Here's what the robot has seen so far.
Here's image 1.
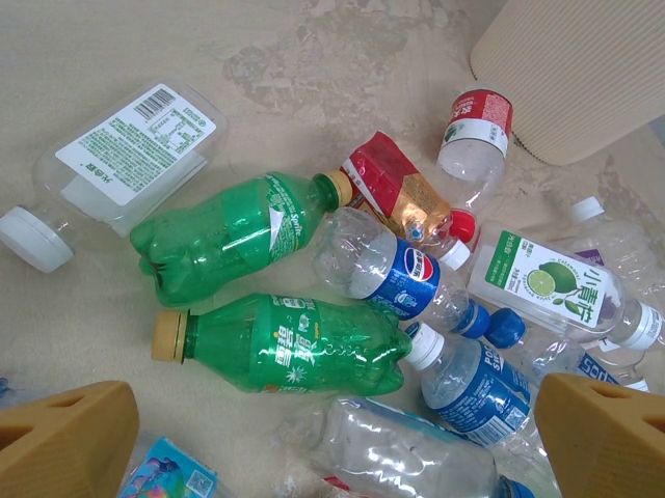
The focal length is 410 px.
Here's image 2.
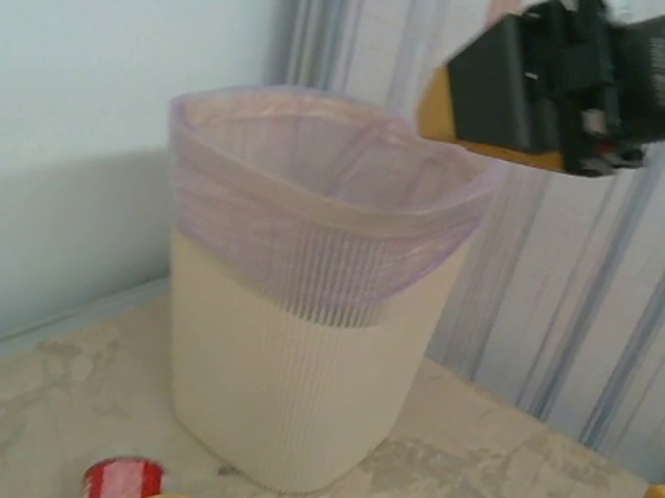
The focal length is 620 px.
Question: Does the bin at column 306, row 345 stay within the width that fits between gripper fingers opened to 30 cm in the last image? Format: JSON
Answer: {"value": true}

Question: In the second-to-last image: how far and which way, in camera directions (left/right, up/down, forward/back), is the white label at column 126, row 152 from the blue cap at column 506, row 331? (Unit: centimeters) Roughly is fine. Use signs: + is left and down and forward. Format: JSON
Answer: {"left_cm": 28, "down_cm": -13, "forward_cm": -6}

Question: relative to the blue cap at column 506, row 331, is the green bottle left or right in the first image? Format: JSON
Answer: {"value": "left"}

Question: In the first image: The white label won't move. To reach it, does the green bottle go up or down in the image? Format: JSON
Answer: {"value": "up"}

